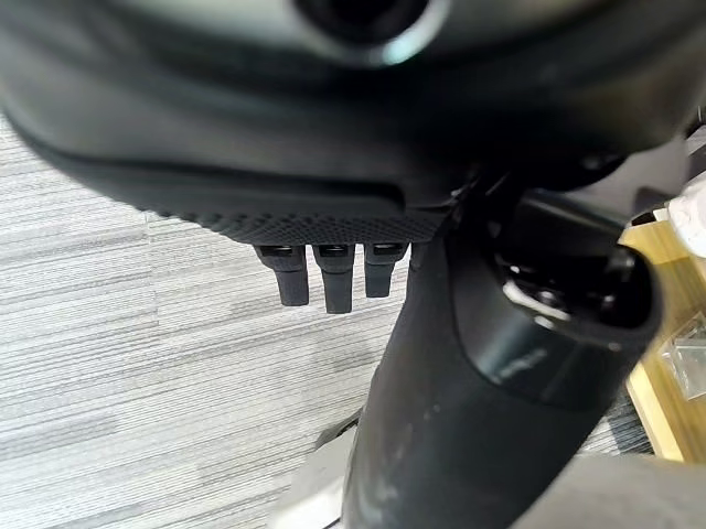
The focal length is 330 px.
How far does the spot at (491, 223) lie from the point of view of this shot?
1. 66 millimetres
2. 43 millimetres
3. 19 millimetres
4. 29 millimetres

1

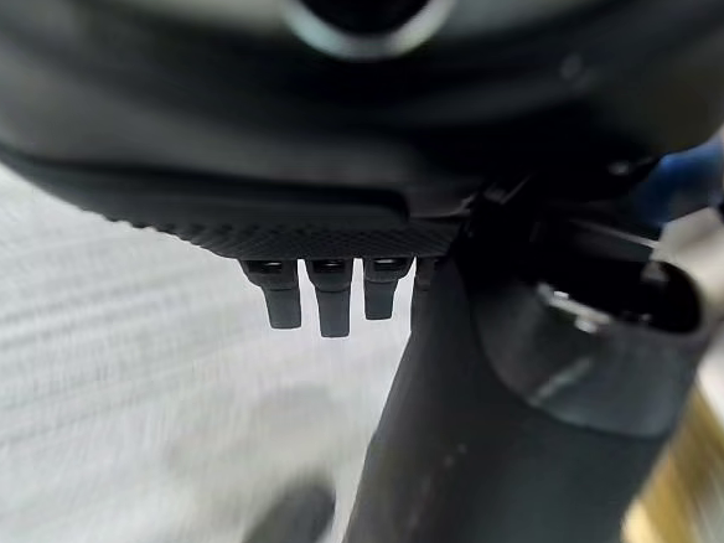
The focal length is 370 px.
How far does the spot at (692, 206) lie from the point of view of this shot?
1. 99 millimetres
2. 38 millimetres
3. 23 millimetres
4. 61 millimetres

4

